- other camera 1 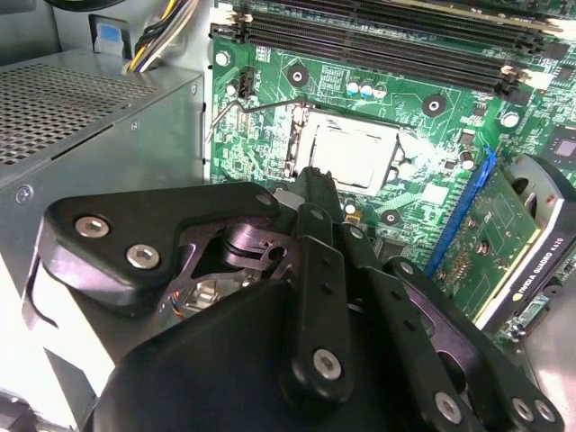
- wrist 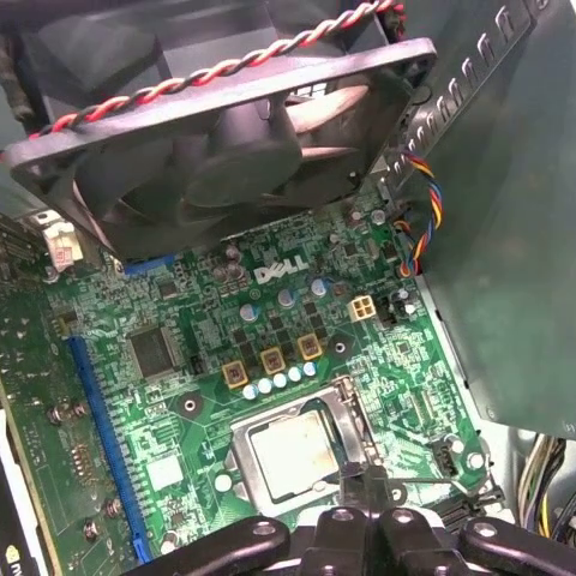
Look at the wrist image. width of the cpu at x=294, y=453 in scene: 3 centimetres
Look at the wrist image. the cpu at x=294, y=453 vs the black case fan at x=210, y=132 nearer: the black case fan
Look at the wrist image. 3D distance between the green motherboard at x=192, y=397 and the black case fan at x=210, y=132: 14 centimetres
